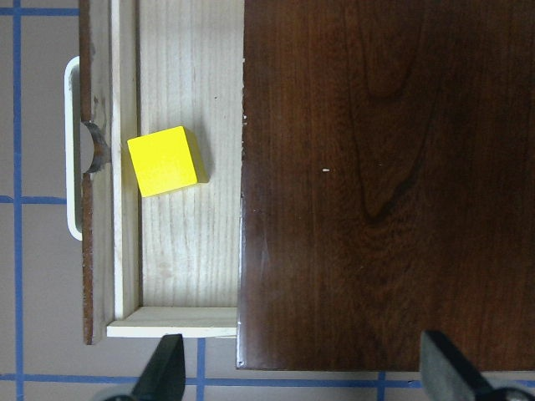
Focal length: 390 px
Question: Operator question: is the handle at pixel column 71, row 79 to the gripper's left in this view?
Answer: yes

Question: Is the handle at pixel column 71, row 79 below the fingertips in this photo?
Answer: no

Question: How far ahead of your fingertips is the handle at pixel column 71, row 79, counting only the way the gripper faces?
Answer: approx. 200 mm

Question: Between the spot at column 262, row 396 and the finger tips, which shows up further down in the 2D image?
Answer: the spot at column 262, row 396

